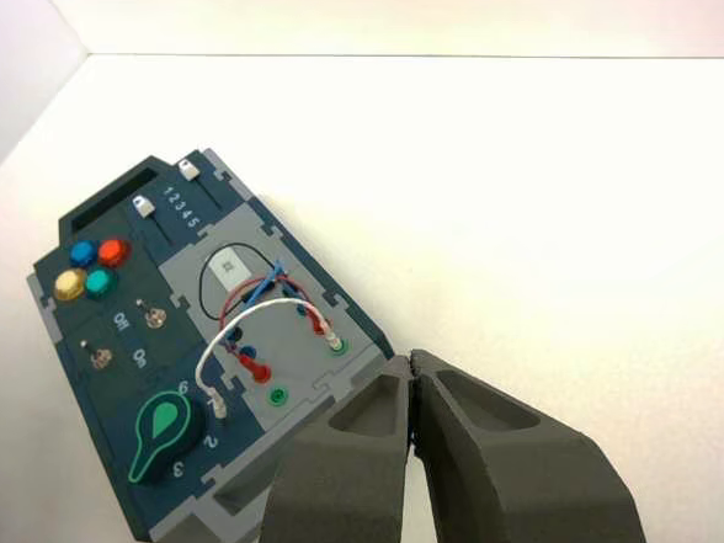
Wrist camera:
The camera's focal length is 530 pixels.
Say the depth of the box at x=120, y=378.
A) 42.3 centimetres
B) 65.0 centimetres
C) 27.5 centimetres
A
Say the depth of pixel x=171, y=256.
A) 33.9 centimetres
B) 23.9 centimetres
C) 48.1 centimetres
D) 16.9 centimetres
C
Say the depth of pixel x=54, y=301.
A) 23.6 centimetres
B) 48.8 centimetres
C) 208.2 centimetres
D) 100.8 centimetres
B
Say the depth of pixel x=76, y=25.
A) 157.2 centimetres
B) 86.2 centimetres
B
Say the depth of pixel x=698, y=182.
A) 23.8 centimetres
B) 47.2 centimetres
B
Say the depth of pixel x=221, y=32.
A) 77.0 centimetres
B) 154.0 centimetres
A
